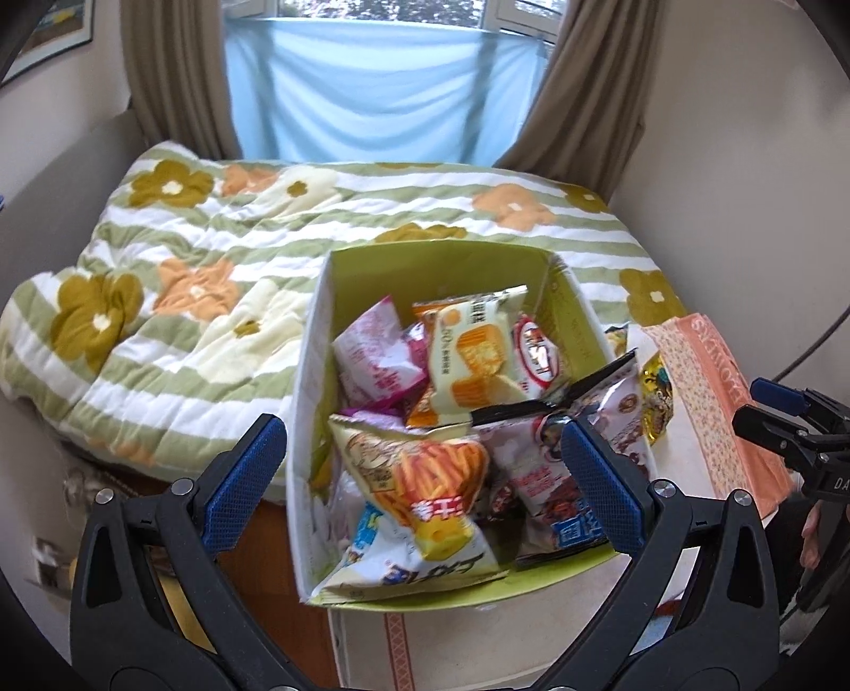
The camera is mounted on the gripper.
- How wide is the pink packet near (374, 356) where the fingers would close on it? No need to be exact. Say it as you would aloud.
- seven centimetres
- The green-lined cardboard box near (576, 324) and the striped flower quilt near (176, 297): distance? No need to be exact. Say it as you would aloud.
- eighty-four centimetres
